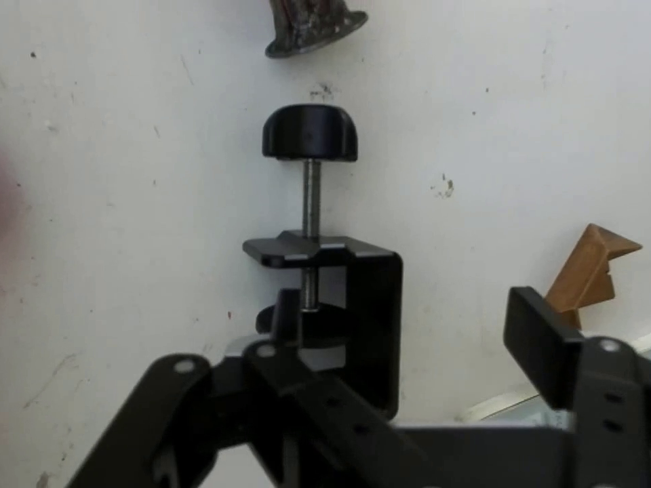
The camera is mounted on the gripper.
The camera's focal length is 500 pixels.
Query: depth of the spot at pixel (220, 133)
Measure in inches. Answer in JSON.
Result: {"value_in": 8.1}
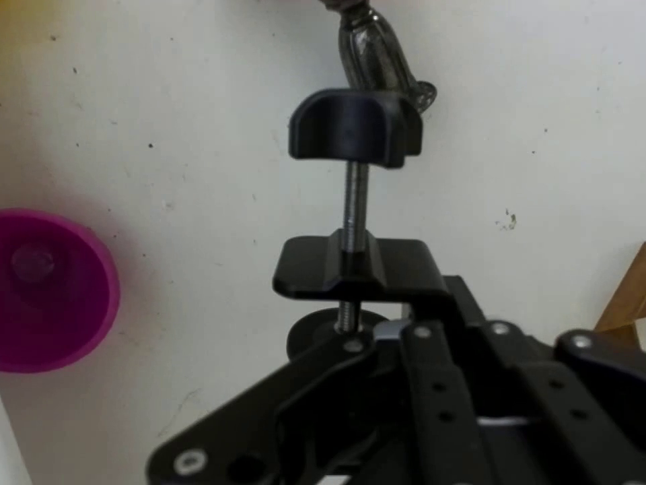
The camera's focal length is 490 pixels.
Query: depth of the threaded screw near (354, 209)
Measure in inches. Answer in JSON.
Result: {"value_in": 5.8}
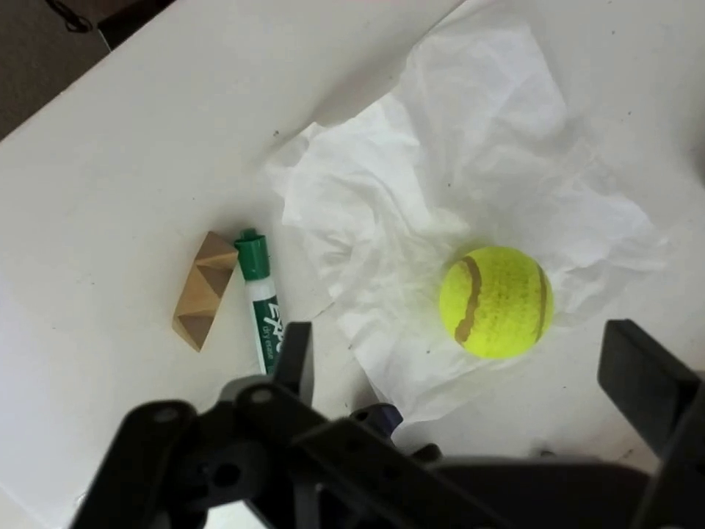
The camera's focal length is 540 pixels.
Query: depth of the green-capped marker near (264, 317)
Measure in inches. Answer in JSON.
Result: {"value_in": 12.0}
